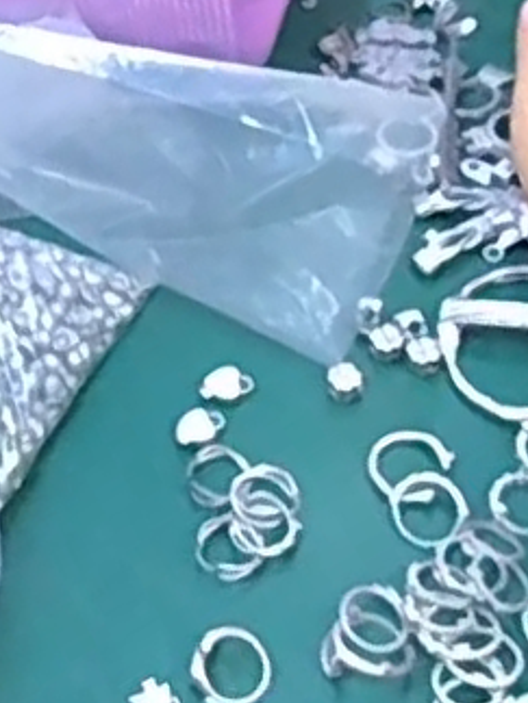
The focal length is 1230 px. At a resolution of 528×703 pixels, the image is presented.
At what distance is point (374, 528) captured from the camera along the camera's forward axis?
40.0 cm

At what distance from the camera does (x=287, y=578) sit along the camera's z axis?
0.391 metres

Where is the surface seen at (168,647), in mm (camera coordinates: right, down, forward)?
(-29, 87, 378)

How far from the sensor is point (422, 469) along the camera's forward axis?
41.2cm

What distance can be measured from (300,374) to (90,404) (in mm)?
74

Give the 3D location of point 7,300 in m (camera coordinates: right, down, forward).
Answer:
(-0.089, -0.017, 0.421)

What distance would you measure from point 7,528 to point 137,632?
0.055 metres

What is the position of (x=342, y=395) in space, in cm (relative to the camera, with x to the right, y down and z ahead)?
(2.6, 1.4, 43.0)

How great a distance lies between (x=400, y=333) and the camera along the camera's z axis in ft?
1.446

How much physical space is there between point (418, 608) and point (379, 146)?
19.3 centimetres

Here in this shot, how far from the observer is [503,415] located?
0.423 meters

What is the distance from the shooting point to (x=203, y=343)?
0.445m

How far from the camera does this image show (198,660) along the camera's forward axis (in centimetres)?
37.1

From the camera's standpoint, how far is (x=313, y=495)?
40.8 centimetres

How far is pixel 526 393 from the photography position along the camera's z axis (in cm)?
42.7
